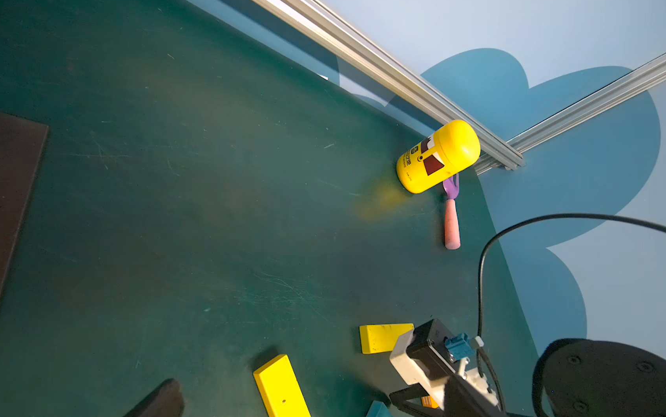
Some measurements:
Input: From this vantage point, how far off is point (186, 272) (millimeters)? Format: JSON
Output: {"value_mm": 205}
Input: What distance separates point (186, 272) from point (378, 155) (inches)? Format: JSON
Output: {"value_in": 13.2}
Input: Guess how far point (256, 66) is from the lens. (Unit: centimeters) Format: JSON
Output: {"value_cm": 34.0}
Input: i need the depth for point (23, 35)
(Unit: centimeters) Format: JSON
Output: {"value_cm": 19.1}
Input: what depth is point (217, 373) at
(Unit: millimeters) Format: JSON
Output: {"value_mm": 194}
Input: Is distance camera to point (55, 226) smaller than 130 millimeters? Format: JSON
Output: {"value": false}
